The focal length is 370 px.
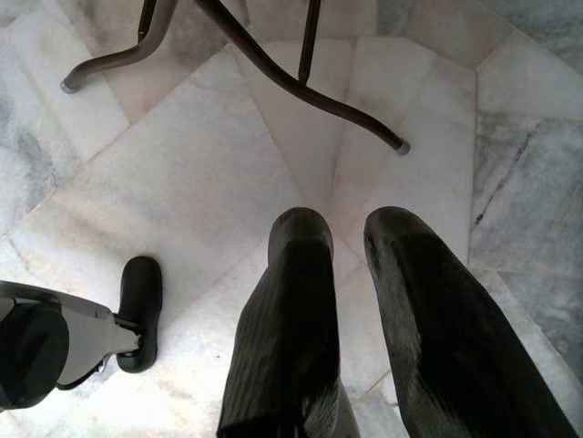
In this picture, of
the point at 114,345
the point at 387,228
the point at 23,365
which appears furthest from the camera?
the point at 114,345

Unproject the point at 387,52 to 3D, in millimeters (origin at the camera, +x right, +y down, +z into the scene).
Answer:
(173, -303, 685)

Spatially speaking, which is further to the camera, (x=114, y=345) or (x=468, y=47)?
(x=468, y=47)

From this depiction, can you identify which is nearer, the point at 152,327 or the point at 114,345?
the point at 114,345

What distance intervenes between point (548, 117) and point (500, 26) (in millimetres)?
195

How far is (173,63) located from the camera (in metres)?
0.663

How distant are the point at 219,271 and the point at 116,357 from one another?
0.231 metres

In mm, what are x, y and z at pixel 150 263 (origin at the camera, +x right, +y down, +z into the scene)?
(-247, 82, 631)

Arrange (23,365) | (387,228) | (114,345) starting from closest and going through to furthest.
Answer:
(387,228) < (23,365) < (114,345)

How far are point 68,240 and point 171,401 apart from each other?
32.8 centimetres

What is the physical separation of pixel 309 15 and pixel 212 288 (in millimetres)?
474

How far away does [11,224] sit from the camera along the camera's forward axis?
63.5 cm

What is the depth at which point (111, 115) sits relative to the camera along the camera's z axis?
65.4cm

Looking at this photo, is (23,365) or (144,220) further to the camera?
(144,220)

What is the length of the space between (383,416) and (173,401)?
0.360m

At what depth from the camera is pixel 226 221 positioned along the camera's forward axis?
25.36 inches

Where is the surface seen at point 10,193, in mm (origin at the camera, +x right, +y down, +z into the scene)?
(-497, -38, 639)

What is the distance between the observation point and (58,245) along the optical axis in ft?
2.079

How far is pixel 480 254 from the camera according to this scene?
661 millimetres

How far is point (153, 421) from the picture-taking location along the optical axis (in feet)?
2.034

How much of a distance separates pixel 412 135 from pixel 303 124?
19.9 cm

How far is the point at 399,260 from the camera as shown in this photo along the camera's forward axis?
0.072 m

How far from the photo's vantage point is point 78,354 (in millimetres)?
382
